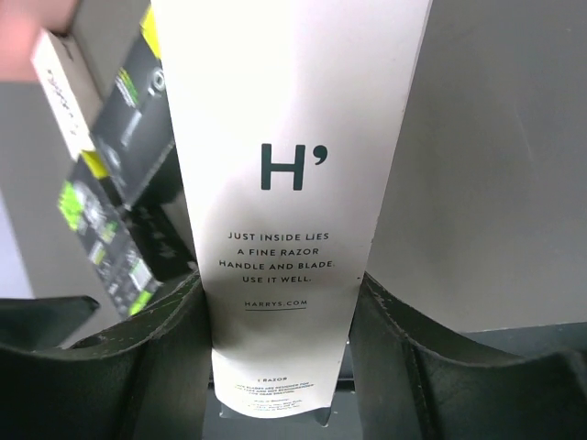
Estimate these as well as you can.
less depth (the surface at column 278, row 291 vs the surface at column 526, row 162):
the surface at column 278, row 291
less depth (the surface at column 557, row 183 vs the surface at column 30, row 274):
the surface at column 557, row 183
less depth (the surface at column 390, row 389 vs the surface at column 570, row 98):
the surface at column 390, row 389
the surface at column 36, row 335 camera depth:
24.9 cm
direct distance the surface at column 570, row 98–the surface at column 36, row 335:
36.4 cm
